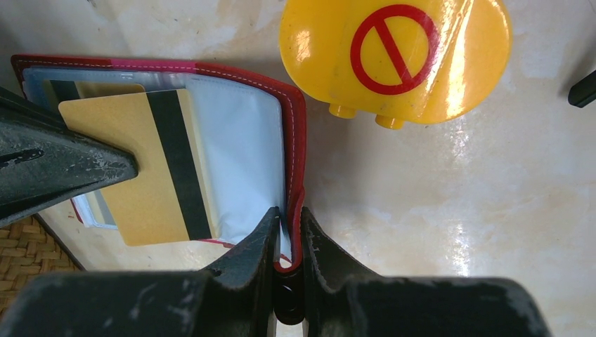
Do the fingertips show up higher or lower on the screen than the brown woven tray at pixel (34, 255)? In the image, the fingertips appear higher than the brown woven tray at pixel (34, 255).
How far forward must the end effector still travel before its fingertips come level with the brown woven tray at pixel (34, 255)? The brown woven tray at pixel (34, 255): 0.7 centimetres.
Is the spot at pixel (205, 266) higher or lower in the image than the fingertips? In the image, the spot at pixel (205, 266) appears lower than the fingertips.
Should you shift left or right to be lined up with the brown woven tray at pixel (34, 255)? That's left.
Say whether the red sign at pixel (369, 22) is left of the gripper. nope
